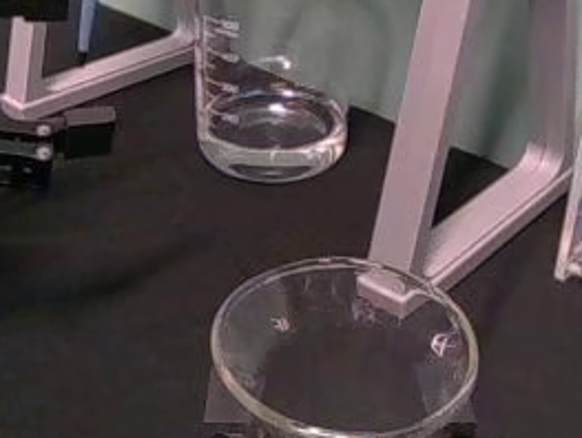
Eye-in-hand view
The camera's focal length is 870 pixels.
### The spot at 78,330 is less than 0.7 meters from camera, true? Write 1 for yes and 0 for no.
1

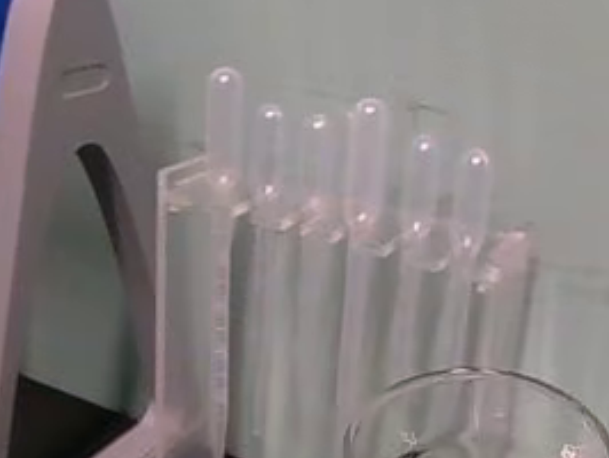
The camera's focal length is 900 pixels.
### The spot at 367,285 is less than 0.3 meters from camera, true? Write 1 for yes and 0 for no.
0

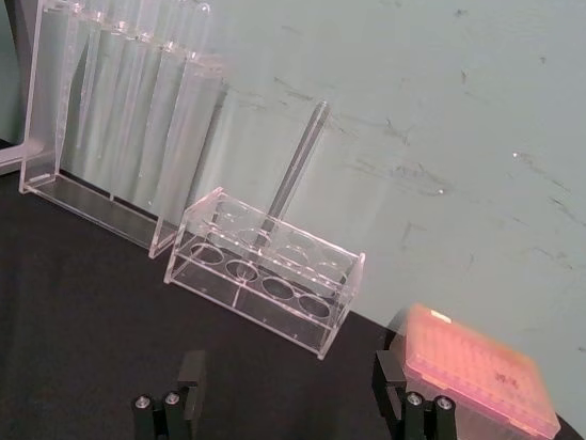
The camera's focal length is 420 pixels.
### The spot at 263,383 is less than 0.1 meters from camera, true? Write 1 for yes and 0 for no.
0

